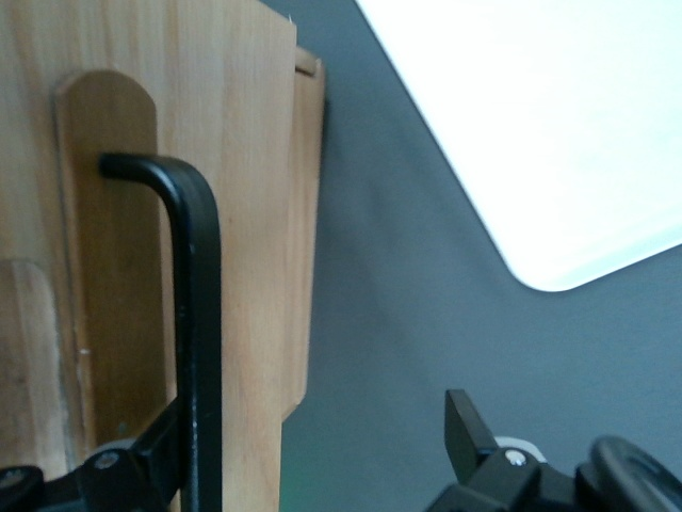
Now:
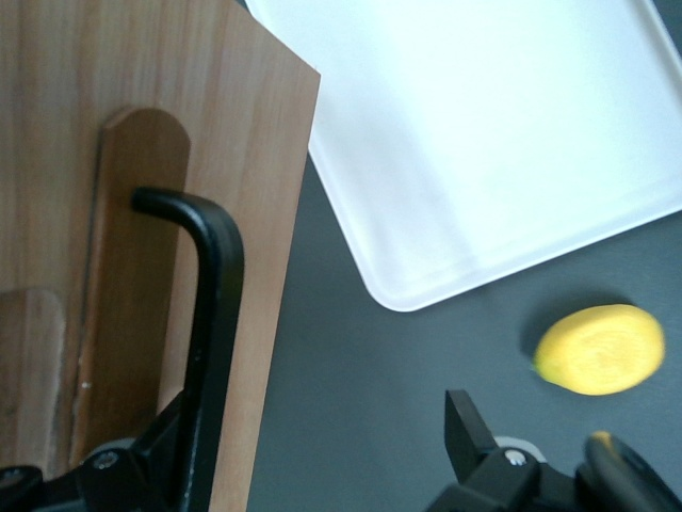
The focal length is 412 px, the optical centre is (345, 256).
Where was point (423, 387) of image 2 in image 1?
[579, 369]
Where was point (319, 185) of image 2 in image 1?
[440, 160]
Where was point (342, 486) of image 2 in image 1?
hidden
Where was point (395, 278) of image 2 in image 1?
[540, 255]
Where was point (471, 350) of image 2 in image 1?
[637, 325]
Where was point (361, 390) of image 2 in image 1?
[504, 377]
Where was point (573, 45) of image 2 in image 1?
out of view
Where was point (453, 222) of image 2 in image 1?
[610, 185]
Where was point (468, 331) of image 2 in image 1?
[632, 305]
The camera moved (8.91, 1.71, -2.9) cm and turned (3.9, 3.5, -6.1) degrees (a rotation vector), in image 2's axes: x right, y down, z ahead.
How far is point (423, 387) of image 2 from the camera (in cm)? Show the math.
Match in image 1: (579, 369)
Lens distortion: small
Corrected for the turn = (579, 369) rotated by (-3.9, -3.5, 6.1) degrees = (537, 419)
Parallax in x = 537 - 423 = 114 px
Pixels from centre = 537 - 345 = 192 px
Depth = (focal length · move right - pixels from centre · move ahead) / parallax = (412 · 8.91 - 192 · (-2.9)) / 114 = (3670.92 - (-556.8)) / 114 = 4227.72 / 114 = 37.1 cm
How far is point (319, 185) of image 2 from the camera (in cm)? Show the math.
Match in image 1: (440, 160)
Lens distortion: small
Corrected for the turn = (440, 160) rotated by (-3.9, -3.5, 6.1) degrees = (421, 199)
Parallax in x = 421 - 319 = 102 px
Pixels from centre = 421 - 345 = 76 px
Depth = (focal length · move right - pixels from centre · move ahead) / parallax = (412 · 8.91 - 76 · (-2.9)) / 102 = (3670.92 - (-220.4)) / 102 = 3891.32 / 102 = 38.2 cm
